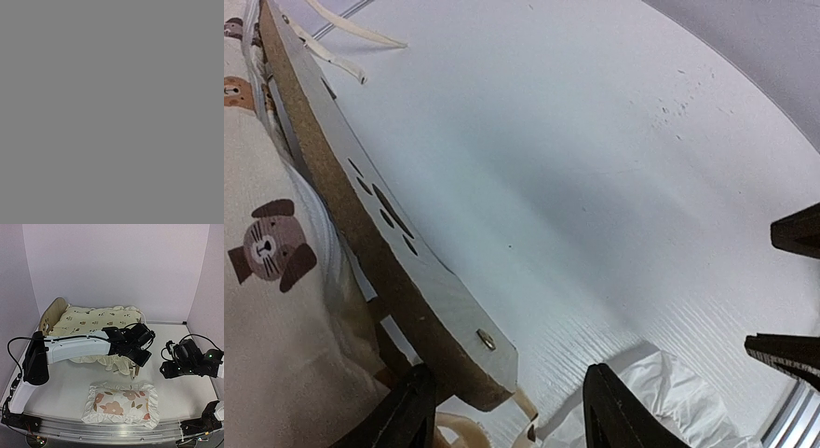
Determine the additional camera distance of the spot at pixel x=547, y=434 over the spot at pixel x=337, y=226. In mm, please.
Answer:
106 mm
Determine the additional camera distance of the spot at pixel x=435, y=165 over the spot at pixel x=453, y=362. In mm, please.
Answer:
185 mm
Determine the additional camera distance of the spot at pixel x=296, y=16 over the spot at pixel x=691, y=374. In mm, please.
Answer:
171 mm
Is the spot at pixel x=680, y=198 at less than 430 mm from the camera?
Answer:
yep
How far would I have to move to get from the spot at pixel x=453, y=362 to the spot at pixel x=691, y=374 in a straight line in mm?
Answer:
198 mm
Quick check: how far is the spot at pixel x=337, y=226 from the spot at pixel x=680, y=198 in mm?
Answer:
266 mm
